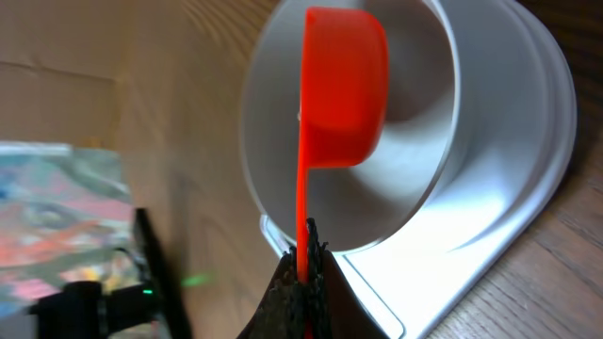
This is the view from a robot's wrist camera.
The range from the camera to point (307,227) is 0.086 meters.
By my estimate, point (172,239) is 0.508 meters from the camera.
The distance between the camera and point (251,134) comes out to 0.175 meters.
The picture puts point (136,178) at a depth of 0.692 meters.
The distance between the camera and point (214,221) comes out to 0.391 meters.
Relative to the camera, point (421,257) sits at a depth of 0.157 meters.
The camera depth at point (436,196) is 0.135 meters.
Point (136,178) and point (307,227) are 0.711 meters apart.
